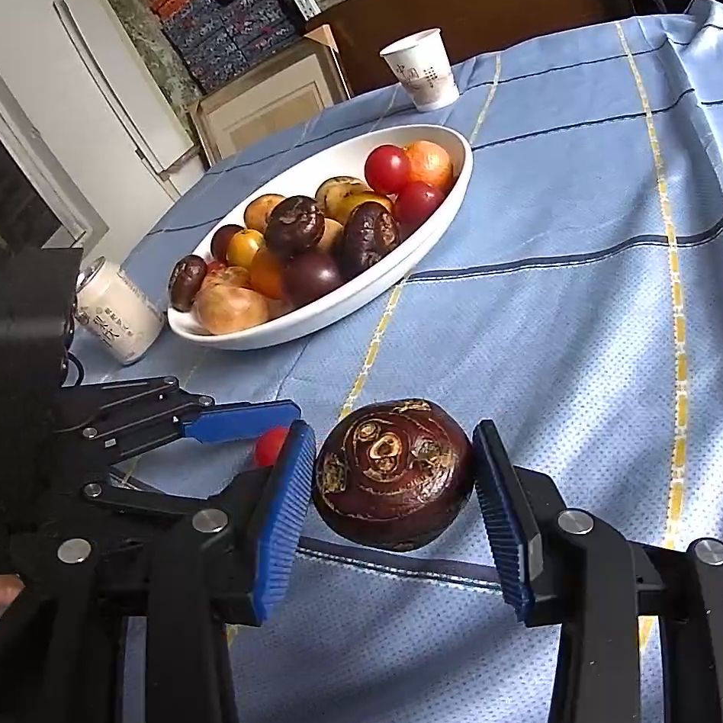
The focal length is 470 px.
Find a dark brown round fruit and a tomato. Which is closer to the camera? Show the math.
Dark brown round fruit: pixel (393, 470), depth ≈ 10.8 cm
Tomato: pixel (385, 171), depth ≈ 28.5 cm
Comparison: 10.8 < 28.5
Closer: dark brown round fruit
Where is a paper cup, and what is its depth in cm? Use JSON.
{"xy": [419, 60], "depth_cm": 45.9}
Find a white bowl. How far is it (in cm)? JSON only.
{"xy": [343, 160], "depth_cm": 42.8}
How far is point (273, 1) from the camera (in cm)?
128.9
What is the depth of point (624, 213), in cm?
24.1
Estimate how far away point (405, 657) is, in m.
0.13
